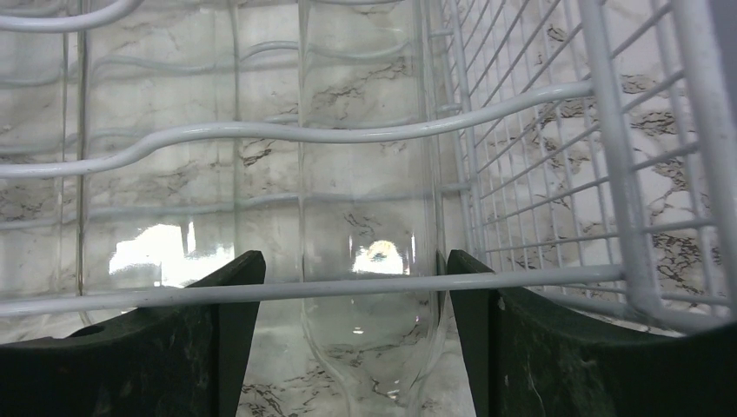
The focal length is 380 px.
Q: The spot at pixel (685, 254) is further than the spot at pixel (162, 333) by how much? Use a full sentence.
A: The spot at pixel (685, 254) sits deeper in the scene than the spot at pixel (162, 333), by 12.6 centimetres.
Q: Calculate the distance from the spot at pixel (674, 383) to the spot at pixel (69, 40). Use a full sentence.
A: The direct distance between the spot at pixel (674, 383) and the spot at pixel (69, 40) works out to 29.4 centimetres.
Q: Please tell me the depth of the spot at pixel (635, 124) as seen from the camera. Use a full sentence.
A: In this image, the depth of the spot at pixel (635, 124) is roughly 21.3 centimetres.
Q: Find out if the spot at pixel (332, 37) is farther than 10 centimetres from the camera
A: Yep
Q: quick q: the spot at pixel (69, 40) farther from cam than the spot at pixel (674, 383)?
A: Yep
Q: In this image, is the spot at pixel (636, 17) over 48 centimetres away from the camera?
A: Nope
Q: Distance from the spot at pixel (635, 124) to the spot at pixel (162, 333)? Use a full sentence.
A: The estimated distance from the spot at pixel (635, 124) to the spot at pixel (162, 333) is 24.9 centimetres.
